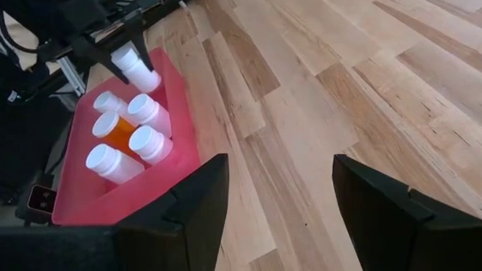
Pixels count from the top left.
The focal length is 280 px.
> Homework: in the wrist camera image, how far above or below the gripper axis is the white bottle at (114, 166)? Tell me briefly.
Estimate: 137 mm down.
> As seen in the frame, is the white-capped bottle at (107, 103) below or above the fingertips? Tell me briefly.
In the frame, the white-capped bottle at (107, 103) is above the fingertips.
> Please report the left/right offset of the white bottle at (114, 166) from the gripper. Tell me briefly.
From here, 200 mm left.
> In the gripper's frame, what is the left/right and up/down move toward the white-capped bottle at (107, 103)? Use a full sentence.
It's 242 mm left and 78 mm down in the gripper's frame.
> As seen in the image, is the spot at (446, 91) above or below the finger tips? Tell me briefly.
The spot at (446, 91) appears above the finger tips in the image.
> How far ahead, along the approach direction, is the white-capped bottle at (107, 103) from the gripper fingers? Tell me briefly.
Around 315 mm to go.
